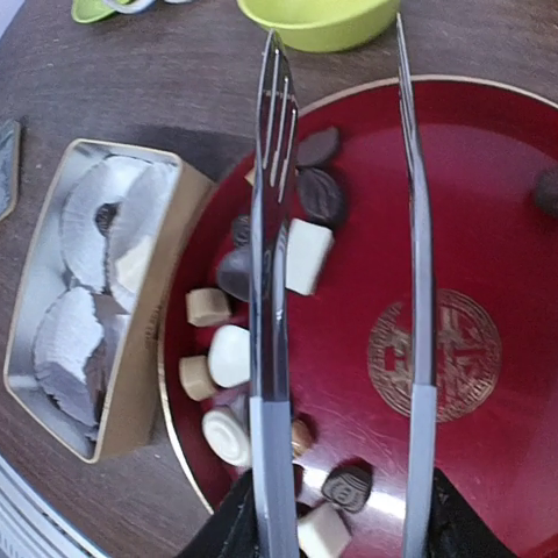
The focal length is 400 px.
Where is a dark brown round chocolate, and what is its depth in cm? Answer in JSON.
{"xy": [320, 192], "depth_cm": 20.9}
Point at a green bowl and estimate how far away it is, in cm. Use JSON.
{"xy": [312, 26], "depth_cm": 19.3}
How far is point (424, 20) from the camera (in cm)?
23.3
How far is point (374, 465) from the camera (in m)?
0.20
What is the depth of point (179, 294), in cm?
21.6
